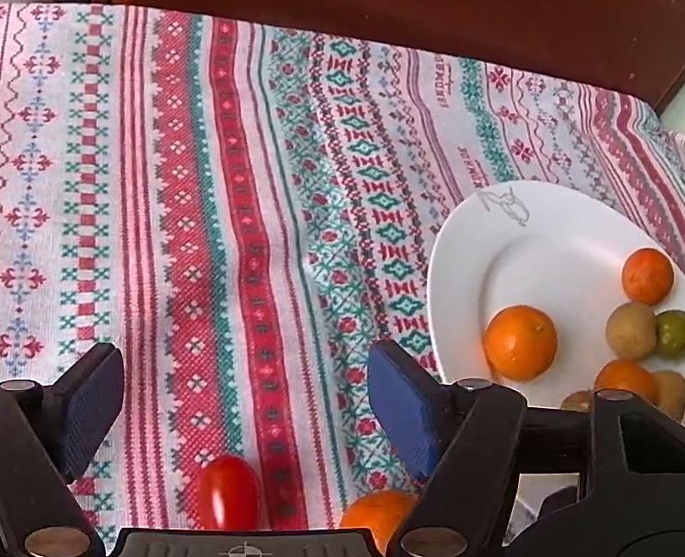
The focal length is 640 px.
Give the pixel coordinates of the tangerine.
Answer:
(376,519)

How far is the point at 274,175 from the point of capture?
0.296 m

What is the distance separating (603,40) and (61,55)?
0.360 meters

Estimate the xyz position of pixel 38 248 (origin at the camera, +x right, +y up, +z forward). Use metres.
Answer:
(-0.119, 0.010, 0.232)

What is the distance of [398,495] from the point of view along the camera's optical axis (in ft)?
0.685

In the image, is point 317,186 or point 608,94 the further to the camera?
point 608,94

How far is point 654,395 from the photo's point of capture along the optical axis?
27.4 cm

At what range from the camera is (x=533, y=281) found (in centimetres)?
31.7

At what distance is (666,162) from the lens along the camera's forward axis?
1.460 feet

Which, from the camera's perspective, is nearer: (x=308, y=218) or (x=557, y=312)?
(x=308, y=218)

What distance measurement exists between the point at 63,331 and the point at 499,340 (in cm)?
17.3

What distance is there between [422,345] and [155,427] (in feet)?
0.388

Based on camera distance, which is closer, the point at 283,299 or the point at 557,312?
the point at 283,299

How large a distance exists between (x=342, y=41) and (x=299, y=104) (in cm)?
5.1

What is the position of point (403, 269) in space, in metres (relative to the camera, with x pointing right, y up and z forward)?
(0.028, 0.004, 0.293)

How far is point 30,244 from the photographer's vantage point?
231mm

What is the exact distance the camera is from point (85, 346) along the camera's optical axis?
212mm

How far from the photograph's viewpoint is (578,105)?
0.430 metres

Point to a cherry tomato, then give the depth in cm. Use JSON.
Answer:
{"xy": [227, 489], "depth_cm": 19.6}
